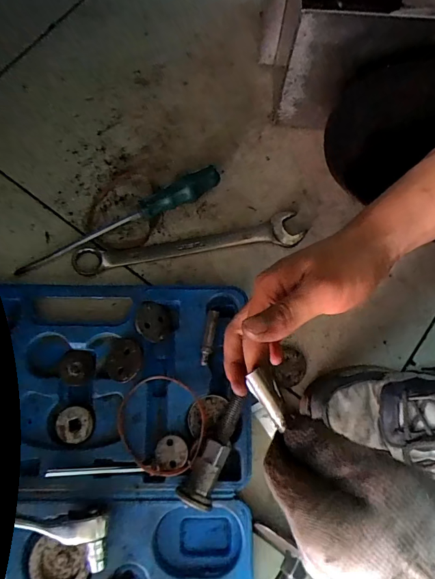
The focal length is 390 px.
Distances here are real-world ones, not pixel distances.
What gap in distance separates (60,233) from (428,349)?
42.4 centimetres

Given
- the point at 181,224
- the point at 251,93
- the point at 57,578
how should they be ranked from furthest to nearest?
the point at 251,93 → the point at 181,224 → the point at 57,578

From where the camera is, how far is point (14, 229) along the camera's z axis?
431mm

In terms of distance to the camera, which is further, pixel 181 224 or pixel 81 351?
pixel 181 224

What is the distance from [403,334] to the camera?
42.3 centimetres

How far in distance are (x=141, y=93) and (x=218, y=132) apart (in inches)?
4.10

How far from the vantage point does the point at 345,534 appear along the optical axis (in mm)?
189

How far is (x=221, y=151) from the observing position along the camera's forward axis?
1.544ft

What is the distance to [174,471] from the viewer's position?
1.161 ft

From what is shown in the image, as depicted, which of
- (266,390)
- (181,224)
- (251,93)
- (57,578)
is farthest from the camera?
(251,93)

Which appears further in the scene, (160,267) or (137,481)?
(160,267)

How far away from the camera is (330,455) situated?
212mm

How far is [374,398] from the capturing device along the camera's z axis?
0.356m

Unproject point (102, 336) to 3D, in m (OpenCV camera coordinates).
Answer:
(-0.116, 0.047, 0.392)

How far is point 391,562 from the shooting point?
0.179 meters

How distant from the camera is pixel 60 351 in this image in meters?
0.387

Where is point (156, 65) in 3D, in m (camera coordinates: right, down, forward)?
(-0.076, -0.278, 0.481)

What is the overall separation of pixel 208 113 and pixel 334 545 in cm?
45.9

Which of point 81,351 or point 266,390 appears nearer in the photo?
point 266,390

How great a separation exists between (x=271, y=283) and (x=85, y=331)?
0.704ft

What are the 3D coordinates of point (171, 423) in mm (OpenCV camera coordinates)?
(-44, 127, 369)

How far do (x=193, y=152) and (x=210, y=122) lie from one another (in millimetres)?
47

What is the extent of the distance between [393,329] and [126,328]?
0.935 feet
